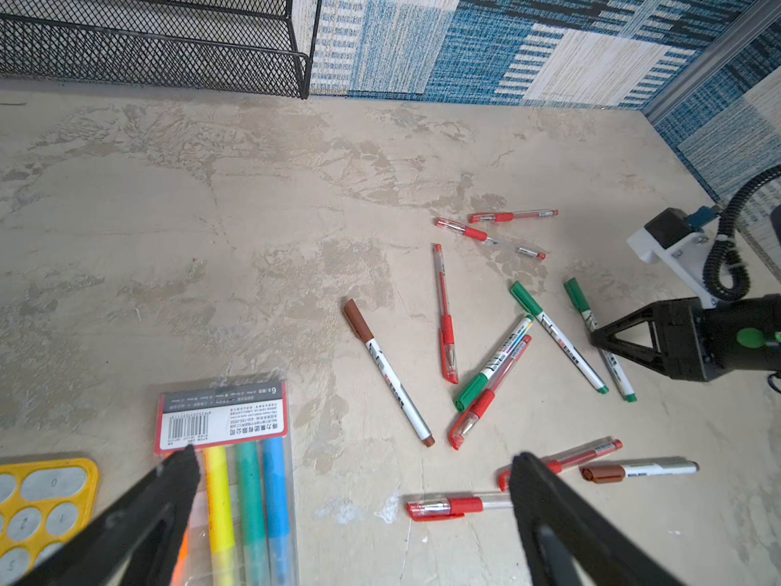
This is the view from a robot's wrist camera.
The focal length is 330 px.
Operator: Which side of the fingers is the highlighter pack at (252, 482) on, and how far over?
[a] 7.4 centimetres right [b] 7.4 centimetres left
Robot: b
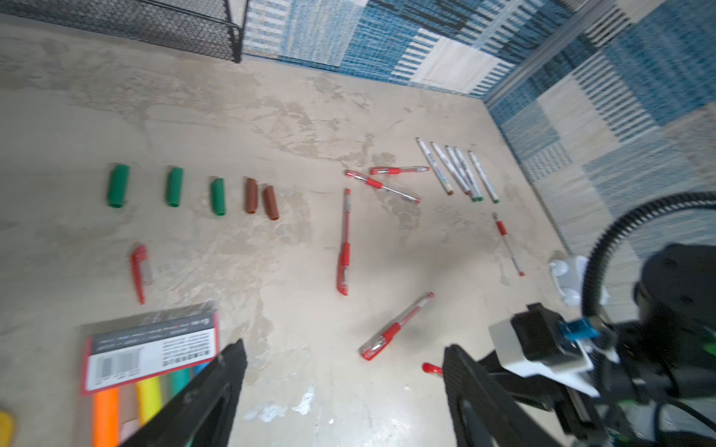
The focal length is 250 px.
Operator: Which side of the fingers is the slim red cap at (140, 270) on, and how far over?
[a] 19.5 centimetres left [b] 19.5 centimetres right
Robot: a
